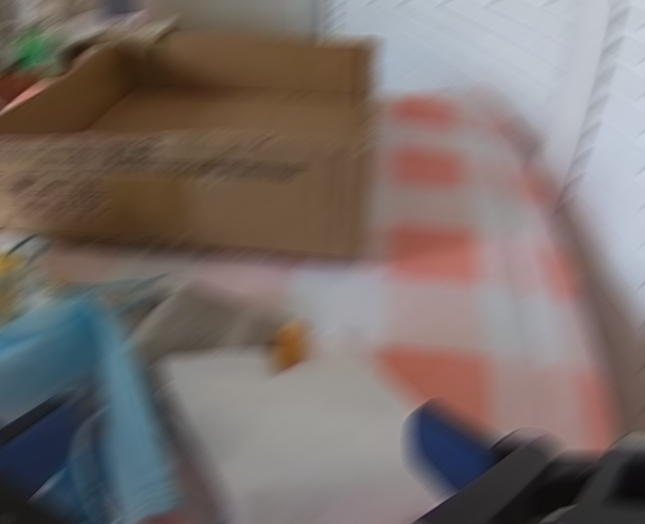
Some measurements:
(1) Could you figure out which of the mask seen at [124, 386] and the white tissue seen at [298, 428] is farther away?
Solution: the white tissue
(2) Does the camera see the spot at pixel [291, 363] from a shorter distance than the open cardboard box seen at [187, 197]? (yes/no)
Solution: yes
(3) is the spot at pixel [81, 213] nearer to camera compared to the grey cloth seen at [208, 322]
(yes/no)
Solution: no
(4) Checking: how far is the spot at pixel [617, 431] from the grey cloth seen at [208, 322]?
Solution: 359mm
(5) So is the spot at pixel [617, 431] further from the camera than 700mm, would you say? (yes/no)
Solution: no
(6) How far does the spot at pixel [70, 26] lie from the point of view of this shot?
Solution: 837mm
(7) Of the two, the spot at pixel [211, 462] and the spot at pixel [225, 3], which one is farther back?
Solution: the spot at pixel [225, 3]
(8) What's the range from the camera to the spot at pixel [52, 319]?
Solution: 170mm
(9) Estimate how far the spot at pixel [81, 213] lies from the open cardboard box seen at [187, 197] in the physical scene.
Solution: 75mm
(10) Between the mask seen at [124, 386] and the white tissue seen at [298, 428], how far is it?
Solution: 70mm
